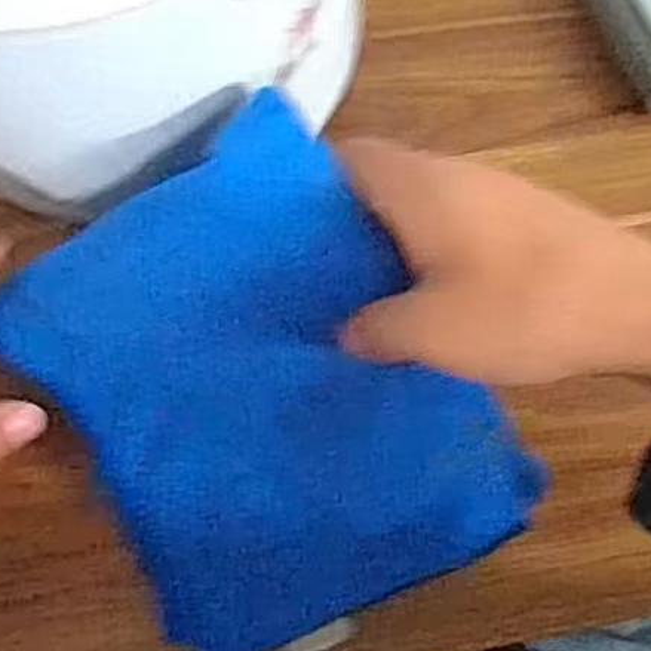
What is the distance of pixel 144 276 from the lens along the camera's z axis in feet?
1.12

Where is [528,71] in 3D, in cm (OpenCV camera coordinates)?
(9.7, -12.0, 42.5)

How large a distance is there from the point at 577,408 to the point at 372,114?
0.17 metres

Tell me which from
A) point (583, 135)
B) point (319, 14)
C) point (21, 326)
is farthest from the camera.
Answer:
point (583, 135)

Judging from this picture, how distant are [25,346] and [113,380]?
36 millimetres

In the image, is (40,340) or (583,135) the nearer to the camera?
(40,340)

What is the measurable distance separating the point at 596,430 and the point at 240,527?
0.16 metres

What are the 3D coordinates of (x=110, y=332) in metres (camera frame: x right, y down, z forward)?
(-0.083, 0.004, 0.352)

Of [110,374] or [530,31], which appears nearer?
[110,374]

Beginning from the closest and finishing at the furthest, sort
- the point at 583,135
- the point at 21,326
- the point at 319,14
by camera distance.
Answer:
the point at 319,14, the point at 21,326, the point at 583,135

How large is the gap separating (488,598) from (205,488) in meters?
0.13

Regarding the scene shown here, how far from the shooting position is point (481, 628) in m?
0.38

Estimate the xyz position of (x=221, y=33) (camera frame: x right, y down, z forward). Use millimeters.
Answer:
(-32, -91, 290)

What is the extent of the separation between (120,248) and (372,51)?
161mm

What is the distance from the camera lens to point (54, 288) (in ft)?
1.14

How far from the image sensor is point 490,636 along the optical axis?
14.82 inches

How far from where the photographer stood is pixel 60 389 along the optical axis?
1.195 ft

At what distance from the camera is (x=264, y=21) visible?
11.73 inches

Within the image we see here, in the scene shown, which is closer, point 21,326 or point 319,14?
point 319,14

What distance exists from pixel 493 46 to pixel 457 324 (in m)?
0.21

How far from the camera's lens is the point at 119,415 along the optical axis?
1.185 feet

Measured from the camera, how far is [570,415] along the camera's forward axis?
0.38 meters

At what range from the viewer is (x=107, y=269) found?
343mm
